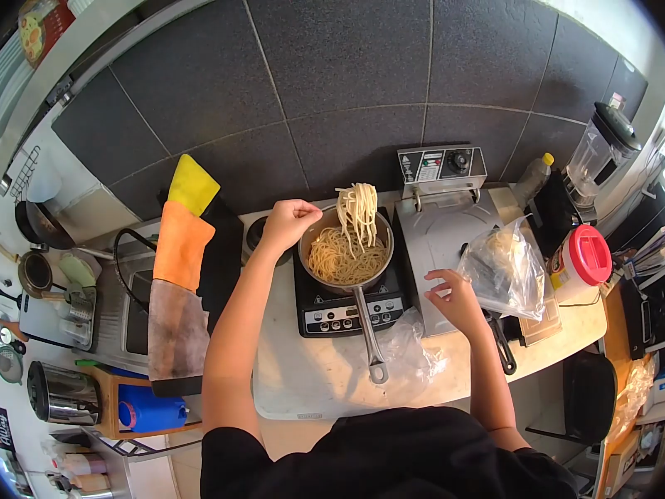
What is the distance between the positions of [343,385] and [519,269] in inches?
19.10

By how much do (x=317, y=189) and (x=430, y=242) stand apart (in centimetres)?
34.1

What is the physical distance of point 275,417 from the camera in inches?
21.21

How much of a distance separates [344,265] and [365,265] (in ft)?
0.173

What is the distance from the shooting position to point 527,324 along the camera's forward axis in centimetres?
48.0

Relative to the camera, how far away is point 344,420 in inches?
18.98

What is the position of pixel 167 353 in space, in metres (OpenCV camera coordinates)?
(-0.282, 0.176, 0.343)

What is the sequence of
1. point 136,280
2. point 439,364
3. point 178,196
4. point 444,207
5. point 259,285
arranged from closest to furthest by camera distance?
point 259,285 → point 178,196 → point 439,364 → point 444,207 → point 136,280

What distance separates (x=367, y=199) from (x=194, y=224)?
34.2 cm

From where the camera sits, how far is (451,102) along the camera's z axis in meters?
0.450

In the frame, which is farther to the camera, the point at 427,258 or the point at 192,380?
the point at 427,258

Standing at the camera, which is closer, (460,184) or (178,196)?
(178,196)

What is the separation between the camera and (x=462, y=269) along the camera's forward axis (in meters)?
0.466

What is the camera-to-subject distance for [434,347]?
0.588 metres

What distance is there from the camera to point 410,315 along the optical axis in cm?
52.4

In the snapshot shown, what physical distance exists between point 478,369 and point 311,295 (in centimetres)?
42.6

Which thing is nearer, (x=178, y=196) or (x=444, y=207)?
(x=178, y=196)

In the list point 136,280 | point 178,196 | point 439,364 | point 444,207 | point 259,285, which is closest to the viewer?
point 259,285

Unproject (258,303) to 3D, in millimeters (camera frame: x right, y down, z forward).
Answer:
(-104, 77, 349)

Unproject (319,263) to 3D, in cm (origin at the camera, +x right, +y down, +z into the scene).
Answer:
(-3.2, 3.5, 63.6)

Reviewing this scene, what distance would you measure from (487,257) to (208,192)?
23.91 inches

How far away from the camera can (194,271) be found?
471 millimetres

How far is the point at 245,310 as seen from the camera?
0.331m
